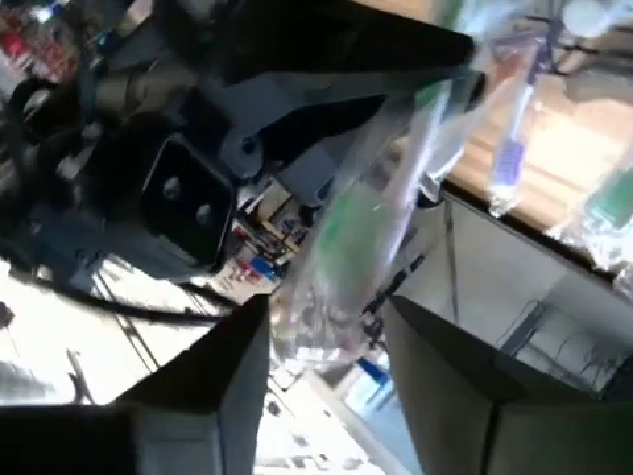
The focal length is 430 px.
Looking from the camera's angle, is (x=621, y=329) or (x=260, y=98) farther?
(x=621, y=329)

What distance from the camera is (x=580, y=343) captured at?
2918 mm

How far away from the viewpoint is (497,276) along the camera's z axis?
10.573ft

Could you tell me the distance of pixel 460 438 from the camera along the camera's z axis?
0.070m

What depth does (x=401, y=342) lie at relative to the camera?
0.094 m

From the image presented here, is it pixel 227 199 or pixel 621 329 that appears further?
pixel 621 329

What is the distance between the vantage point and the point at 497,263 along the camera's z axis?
3.053 metres

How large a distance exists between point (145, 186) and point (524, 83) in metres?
0.239

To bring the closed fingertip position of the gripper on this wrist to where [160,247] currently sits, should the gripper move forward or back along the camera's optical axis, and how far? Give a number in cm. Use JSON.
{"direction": "forward", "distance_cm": 3.8}

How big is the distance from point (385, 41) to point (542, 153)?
1.441ft

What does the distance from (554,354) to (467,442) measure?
11.332 ft

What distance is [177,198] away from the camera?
0.154 meters

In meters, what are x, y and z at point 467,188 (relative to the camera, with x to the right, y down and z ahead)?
(0.238, -0.078, 0.687)

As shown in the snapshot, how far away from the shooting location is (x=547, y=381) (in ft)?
0.208

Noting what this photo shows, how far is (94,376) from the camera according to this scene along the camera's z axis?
330.5 cm

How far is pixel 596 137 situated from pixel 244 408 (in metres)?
0.474

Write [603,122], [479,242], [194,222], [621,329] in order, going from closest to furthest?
[194,222]
[603,122]
[621,329]
[479,242]

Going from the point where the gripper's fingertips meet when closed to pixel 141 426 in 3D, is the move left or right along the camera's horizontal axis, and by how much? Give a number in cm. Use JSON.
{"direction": "left", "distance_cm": 2.0}

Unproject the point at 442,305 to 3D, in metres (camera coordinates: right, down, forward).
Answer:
(1.225, 0.664, 4.219)

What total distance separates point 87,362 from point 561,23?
386.8cm

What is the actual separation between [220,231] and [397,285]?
4.406 meters

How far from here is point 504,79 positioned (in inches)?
10.86

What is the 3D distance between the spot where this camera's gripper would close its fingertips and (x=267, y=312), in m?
0.026

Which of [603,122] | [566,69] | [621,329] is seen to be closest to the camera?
[566,69]

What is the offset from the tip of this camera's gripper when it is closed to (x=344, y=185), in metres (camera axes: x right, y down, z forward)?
(0.003, -0.036, 0.026)

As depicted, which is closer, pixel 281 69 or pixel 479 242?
pixel 281 69

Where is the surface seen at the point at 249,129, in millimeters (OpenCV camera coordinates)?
(-25, -39, 156)
